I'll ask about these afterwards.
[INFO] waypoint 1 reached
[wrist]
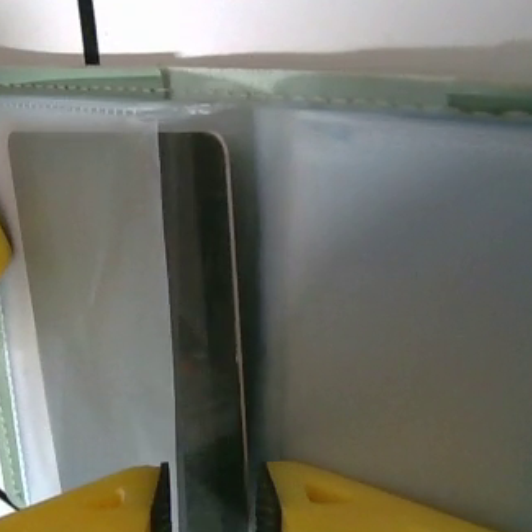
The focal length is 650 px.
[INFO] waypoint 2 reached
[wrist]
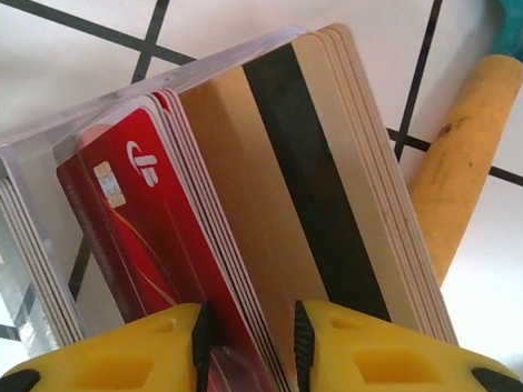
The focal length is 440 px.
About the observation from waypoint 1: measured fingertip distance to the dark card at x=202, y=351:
2.1 centimetres.
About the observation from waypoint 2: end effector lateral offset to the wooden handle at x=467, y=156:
Right 7.6 centimetres.
